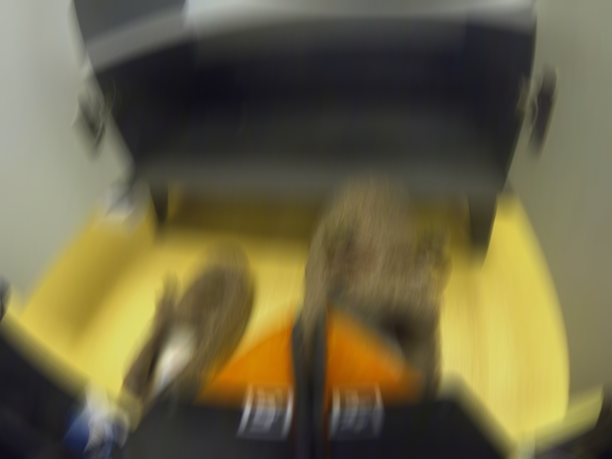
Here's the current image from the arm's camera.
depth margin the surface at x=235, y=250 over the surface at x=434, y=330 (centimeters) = 24
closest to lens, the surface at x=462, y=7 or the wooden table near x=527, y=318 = surface at x=462, y=7
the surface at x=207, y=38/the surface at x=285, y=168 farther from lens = surface at x=207, y=38
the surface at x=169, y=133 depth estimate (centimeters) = 40
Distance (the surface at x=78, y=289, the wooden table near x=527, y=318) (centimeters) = 59
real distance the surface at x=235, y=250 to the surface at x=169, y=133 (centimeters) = 24
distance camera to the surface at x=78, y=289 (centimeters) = 34
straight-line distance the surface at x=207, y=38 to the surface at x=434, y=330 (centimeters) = 57
